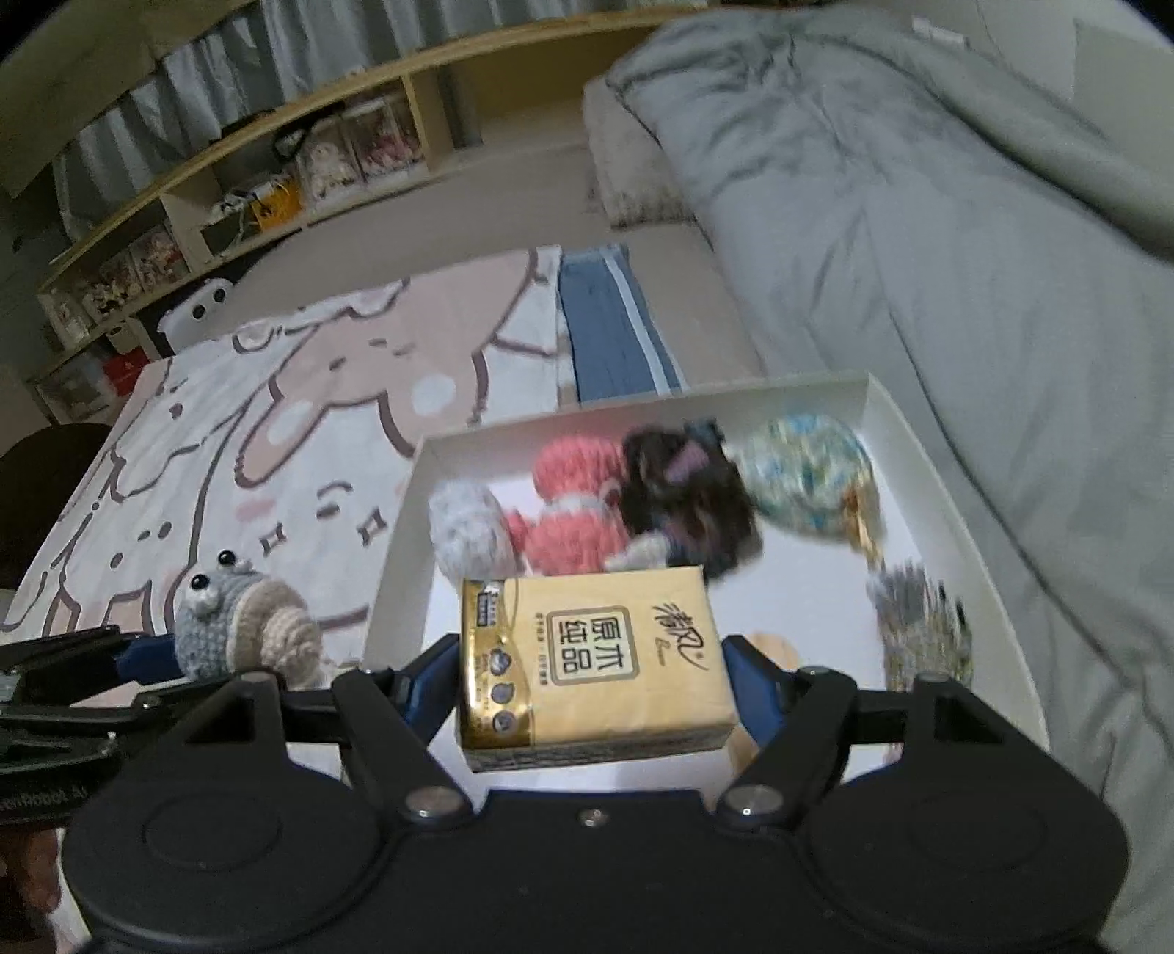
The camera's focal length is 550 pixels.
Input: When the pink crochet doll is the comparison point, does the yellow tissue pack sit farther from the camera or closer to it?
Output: Closer
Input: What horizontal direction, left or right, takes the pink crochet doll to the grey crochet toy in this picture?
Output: Left
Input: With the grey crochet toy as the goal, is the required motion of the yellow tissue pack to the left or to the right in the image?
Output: Left
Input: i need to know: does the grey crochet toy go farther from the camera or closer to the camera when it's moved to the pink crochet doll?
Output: Farther
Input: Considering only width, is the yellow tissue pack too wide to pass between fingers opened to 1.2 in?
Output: Yes
